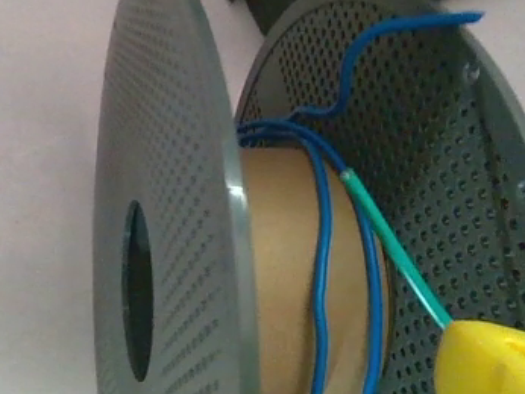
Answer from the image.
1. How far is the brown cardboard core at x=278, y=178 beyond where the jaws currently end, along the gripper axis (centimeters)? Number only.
7.9
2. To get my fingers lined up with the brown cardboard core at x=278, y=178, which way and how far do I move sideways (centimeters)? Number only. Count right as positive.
2.7
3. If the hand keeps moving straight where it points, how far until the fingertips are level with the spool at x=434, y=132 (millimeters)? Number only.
58
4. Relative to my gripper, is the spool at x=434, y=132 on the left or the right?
right
